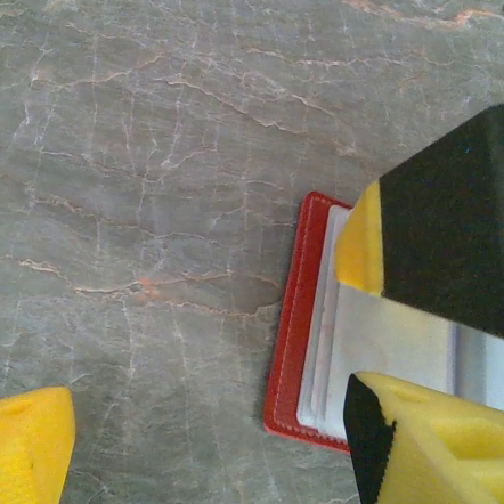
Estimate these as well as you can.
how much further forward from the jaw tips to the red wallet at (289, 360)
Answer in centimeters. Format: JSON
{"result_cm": 7.0}

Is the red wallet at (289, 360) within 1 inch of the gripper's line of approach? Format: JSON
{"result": false}

